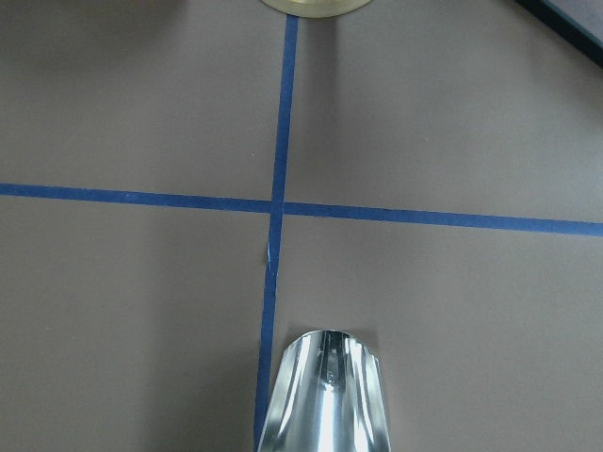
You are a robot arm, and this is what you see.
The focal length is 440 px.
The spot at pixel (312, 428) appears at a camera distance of 0.313 m.
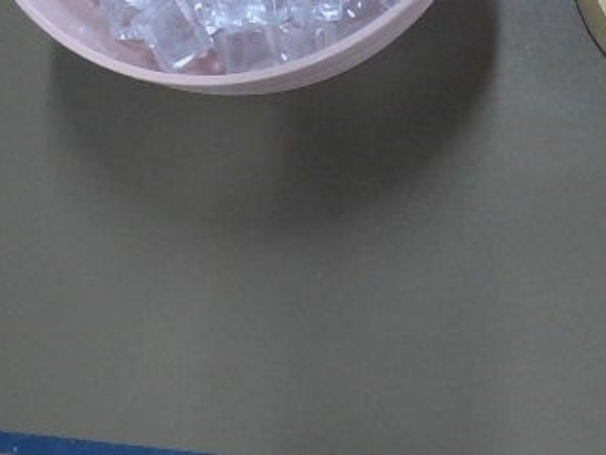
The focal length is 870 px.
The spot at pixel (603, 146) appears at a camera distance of 0.360 m.
